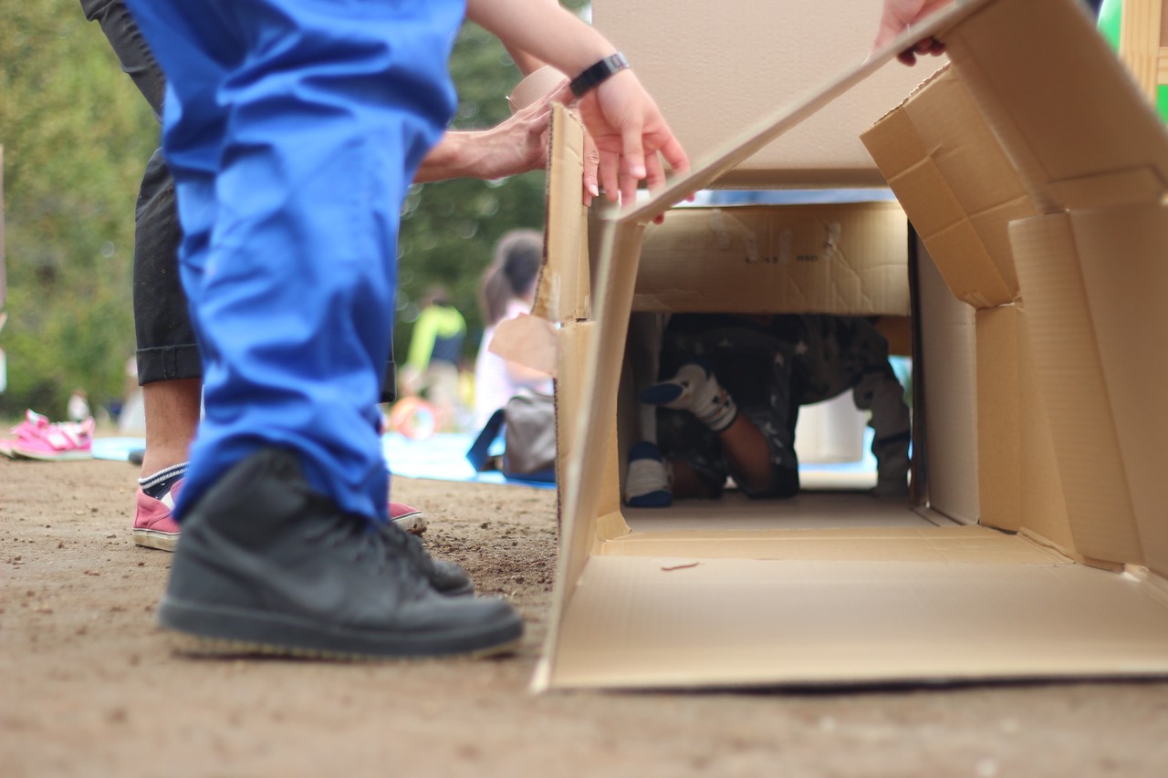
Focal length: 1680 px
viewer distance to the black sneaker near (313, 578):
1.3 m
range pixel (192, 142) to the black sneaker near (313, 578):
0.4 m
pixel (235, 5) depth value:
1.3 m
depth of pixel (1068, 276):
1.5 m
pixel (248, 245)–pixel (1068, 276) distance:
0.7 m
